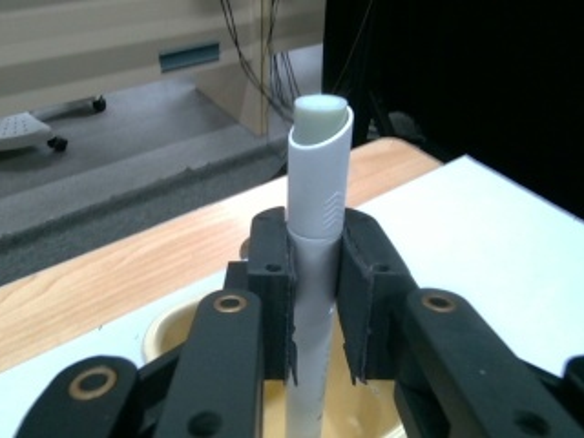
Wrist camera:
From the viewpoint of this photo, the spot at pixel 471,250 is 34.5 cm away.
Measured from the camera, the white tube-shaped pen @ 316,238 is 9.4 cm away.
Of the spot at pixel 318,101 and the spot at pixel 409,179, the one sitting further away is the spot at pixel 409,179.
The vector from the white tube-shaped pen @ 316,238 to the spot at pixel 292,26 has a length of 151.5 cm.
